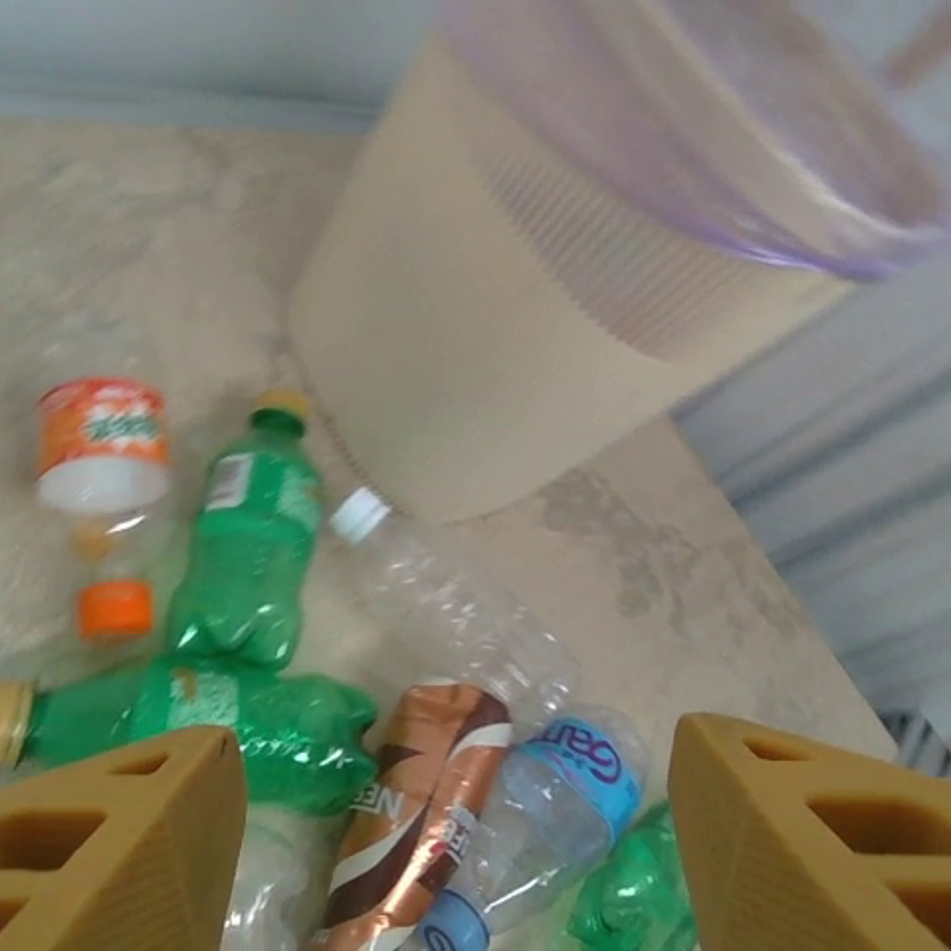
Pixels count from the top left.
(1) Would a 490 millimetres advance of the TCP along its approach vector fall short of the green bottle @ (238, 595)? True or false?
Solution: false
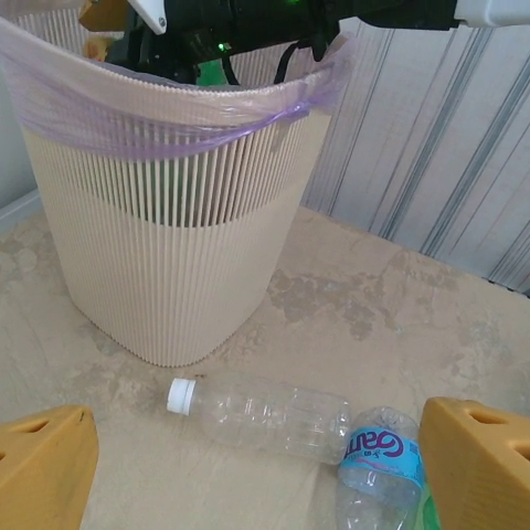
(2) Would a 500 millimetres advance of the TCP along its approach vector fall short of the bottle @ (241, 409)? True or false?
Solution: false
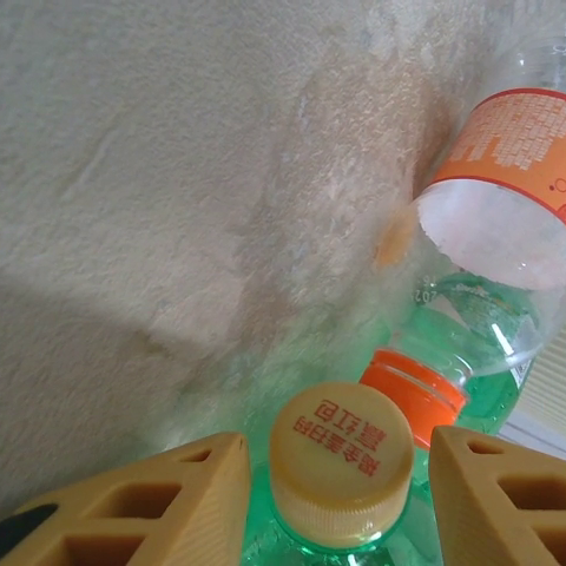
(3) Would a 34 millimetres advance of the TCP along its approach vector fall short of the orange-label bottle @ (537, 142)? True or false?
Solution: true
